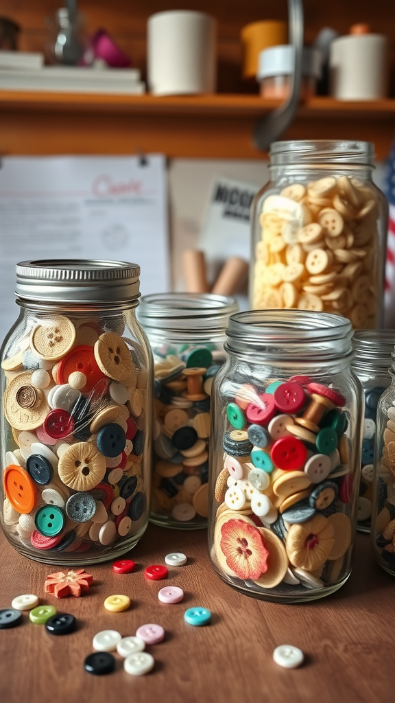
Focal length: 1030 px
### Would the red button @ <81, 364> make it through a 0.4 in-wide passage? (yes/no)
No

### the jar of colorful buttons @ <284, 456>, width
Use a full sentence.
The true width of the jar of colorful buttons @ <284, 456> is 3.3 in.

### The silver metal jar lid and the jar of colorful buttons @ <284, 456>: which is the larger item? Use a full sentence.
In the comparison of the silver metal jar lid and the jar of colorful buttons @ <284, 456>, the larger is the jar of colorful buttons.

